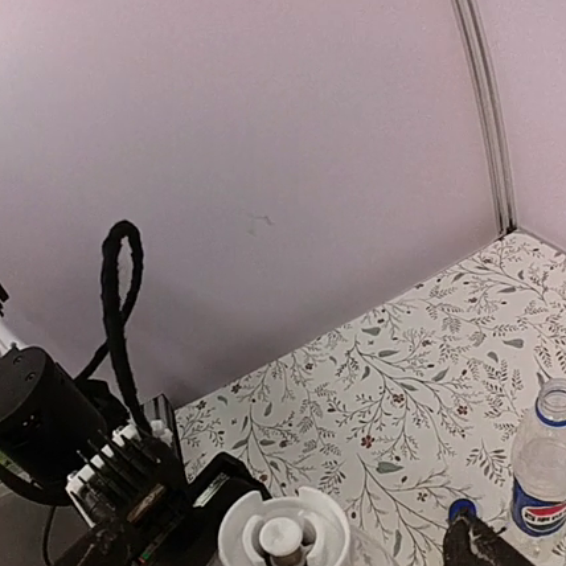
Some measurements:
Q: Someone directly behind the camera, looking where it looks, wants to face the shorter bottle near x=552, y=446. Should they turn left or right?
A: right
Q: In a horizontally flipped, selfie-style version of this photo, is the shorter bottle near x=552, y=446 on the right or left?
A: left
